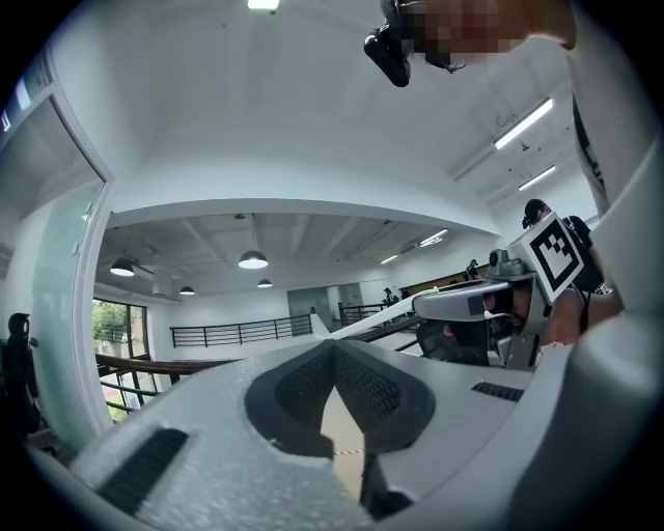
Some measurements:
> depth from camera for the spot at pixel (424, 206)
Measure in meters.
2.04 m
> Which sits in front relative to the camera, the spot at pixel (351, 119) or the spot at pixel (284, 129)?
the spot at pixel (284, 129)
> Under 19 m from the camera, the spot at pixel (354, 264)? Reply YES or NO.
YES
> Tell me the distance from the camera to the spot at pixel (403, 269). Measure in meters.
7.70 m
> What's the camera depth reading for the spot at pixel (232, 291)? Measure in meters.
5.94 m
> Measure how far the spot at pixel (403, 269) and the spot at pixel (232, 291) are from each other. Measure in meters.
8.12 m
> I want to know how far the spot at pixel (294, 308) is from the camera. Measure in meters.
6.85 m
